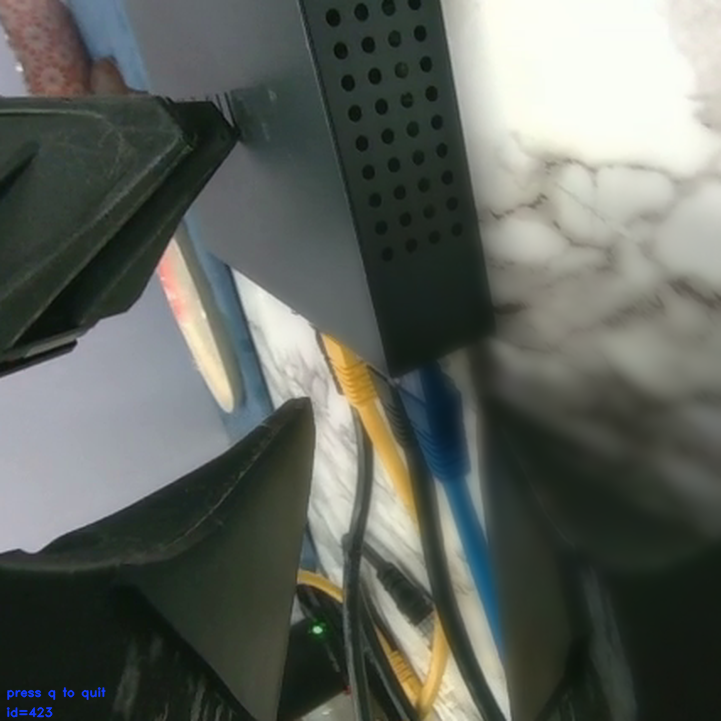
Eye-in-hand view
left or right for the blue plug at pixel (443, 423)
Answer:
Right.
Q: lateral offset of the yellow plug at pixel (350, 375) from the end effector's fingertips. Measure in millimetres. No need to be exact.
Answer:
Left 13 mm.
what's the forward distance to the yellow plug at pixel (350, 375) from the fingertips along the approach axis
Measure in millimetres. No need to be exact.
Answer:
26 mm.
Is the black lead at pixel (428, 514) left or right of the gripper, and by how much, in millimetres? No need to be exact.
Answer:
Right 8 mm.
